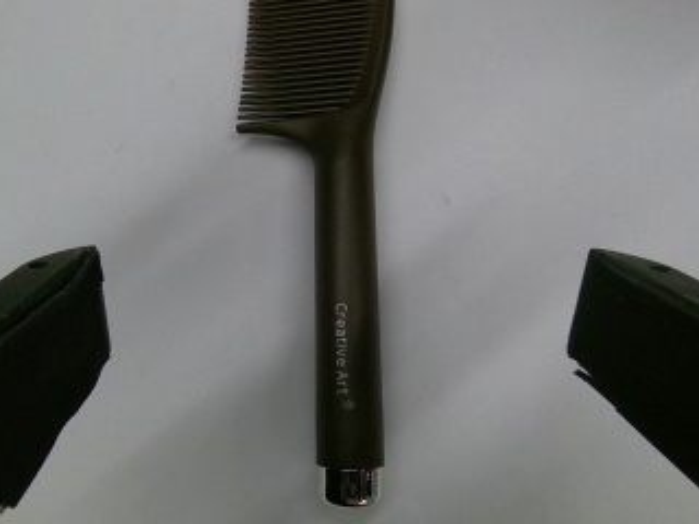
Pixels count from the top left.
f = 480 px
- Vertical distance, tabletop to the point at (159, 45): 0cm
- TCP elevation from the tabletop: 4cm
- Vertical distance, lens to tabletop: 15cm
